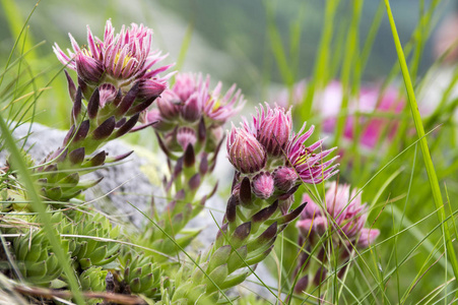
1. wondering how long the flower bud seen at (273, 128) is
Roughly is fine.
2 cm end to end.
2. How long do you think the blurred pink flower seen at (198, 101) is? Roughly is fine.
Around 4 cm long.
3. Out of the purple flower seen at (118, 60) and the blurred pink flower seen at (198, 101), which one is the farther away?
The blurred pink flower, by depth.
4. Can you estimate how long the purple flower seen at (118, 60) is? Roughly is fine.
around 5 cm
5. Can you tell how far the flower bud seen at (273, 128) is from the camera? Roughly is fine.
It's roughly 28 cm from the lens.
